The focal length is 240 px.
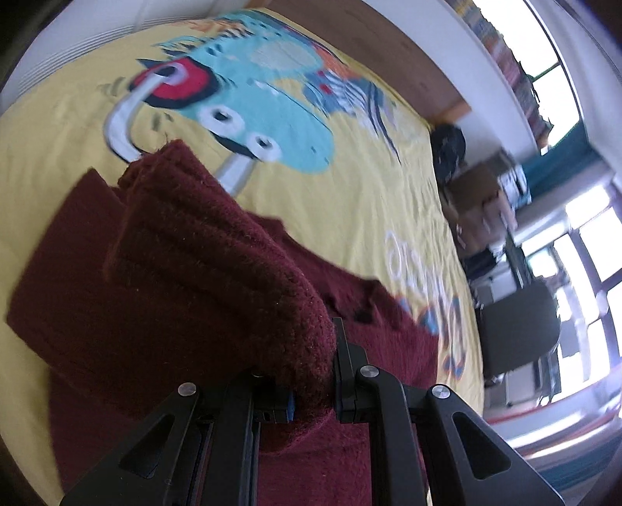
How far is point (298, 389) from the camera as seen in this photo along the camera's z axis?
0.07 metres

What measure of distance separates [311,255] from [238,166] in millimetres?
171

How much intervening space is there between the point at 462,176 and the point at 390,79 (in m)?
1.02

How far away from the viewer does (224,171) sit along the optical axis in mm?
306

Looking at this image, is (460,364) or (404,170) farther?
(404,170)

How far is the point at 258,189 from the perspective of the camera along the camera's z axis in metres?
0.33

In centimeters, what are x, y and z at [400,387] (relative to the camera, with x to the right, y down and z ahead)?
(2.7, 4.1, 6.5)

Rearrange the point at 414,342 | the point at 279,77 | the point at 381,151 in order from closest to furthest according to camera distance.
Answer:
the point at 414,342
the point at 279,77
the point at 381,151

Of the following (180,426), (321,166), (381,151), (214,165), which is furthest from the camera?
(381,151)

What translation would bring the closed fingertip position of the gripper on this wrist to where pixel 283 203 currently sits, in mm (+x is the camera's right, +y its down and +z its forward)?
(-46, -116, 218)

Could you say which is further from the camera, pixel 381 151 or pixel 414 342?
pixel 381 151

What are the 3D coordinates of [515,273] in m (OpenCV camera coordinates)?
(1.310, 0.098, 1.141)

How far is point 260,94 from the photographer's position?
45.4 centimetres

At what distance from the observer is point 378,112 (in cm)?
92.8

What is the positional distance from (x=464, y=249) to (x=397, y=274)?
169.1 cm

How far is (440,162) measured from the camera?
1.33m

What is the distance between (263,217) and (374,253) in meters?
0.23

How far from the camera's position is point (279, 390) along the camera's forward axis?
0.07 meters

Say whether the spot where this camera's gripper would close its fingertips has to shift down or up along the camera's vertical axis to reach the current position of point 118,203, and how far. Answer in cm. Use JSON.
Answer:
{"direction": "up", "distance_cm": 8.2}

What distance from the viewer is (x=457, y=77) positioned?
1.02m

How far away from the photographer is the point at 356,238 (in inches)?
16.70

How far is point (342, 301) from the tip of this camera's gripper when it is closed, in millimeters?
194

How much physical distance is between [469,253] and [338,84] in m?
1.71

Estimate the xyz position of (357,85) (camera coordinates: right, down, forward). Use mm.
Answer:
(206, -827, 914)

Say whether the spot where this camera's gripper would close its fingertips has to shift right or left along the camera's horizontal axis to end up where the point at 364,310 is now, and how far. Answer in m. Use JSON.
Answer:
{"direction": "right", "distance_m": 0.073}

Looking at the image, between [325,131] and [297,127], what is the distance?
0.335ft

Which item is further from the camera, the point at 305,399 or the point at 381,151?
the point at 381,151
